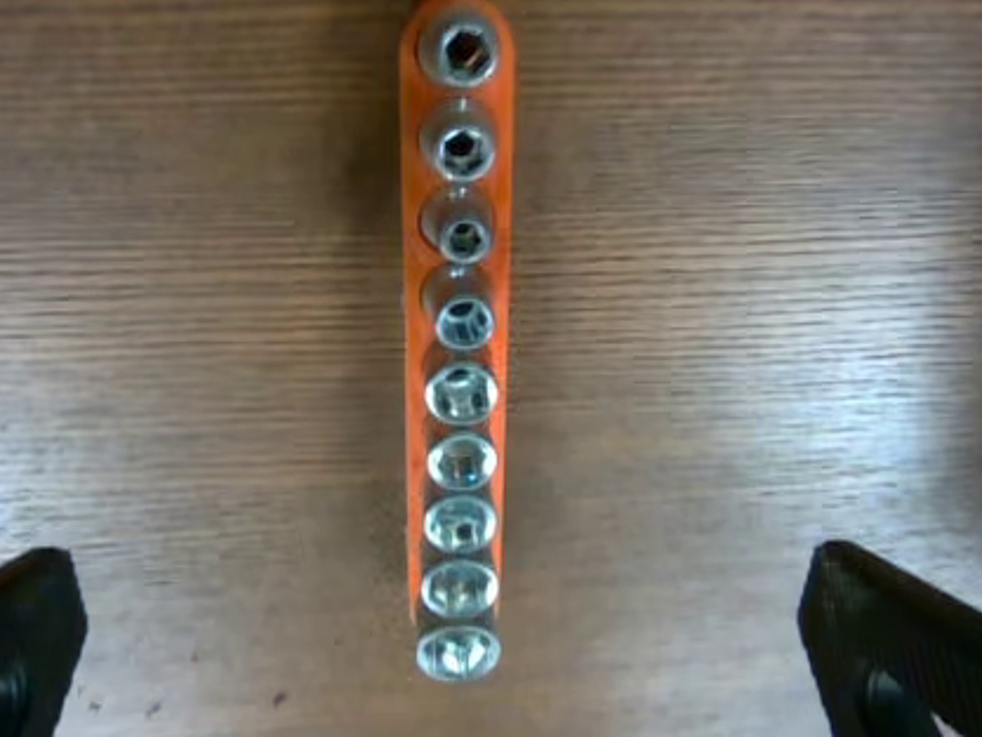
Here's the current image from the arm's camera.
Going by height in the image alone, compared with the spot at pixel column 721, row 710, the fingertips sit higher.
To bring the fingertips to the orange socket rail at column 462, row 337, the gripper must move 0.1 in right, 0.7 in up and 1.2 in forward.
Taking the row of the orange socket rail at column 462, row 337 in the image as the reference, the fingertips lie below it.
